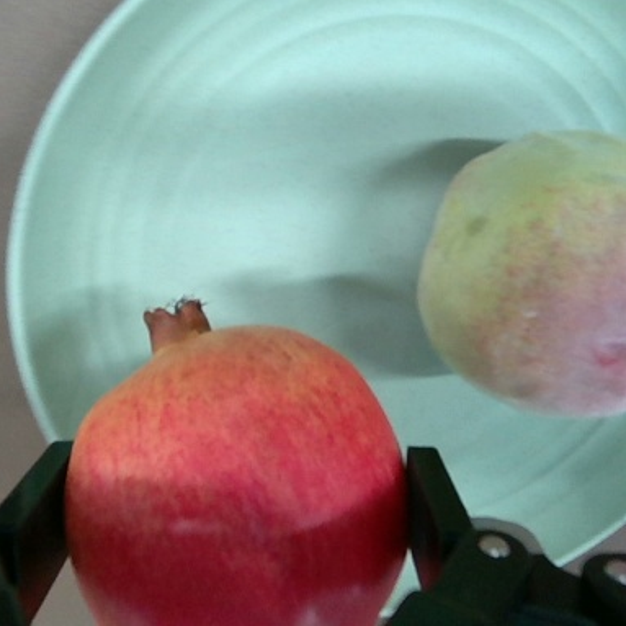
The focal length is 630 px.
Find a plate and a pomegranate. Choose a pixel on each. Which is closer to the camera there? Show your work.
Plate: at (252, 139), depth ~ 18.9 cm
Pomegranate: at (239, 491), depth ~ 11.3 cm
Comparison: 11.3 < 18.9
Answer: pomegranate
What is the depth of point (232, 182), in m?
0.192
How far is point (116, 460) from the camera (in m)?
0.120
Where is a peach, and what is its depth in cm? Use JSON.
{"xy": [579, 262], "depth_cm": 14.1}
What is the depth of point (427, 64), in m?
0.188
